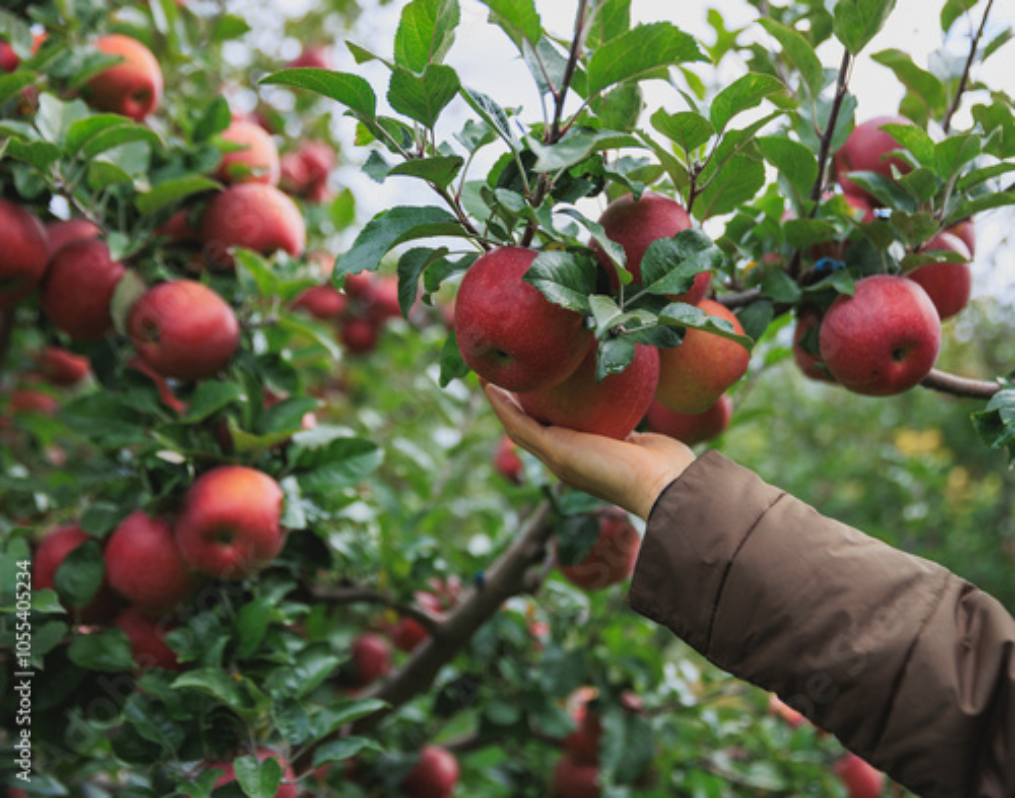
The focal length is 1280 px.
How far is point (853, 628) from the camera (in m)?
0.771
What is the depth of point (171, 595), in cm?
106.8
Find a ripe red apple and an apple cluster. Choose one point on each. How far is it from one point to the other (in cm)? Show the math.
Ripe red apple: pixel (516, 325), depth ≈ 77.7 cm
Apple cluster: pixel (571, 346), depth ≈ 80.1 cm
Offset across the image ≈ 3.6 cm
Depth offset = 80.1 - 77.7 = 2.4 cm
Straight-line distance = √(offset across the image² + depth offset²) = √(3.6² + 2.4²) = 4.3 cm
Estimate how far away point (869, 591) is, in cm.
78.1
